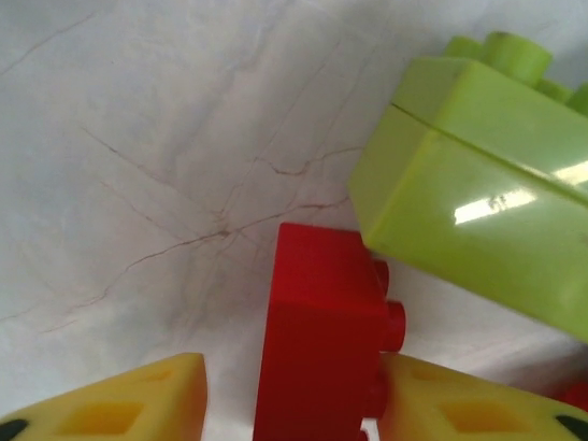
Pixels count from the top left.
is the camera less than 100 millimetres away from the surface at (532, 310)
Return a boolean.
True

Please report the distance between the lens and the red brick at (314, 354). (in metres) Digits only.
0.069

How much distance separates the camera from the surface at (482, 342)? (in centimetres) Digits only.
10.5

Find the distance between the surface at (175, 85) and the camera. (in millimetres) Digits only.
85

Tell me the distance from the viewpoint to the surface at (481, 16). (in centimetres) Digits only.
7.9

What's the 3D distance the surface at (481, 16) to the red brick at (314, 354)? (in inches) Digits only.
2.7

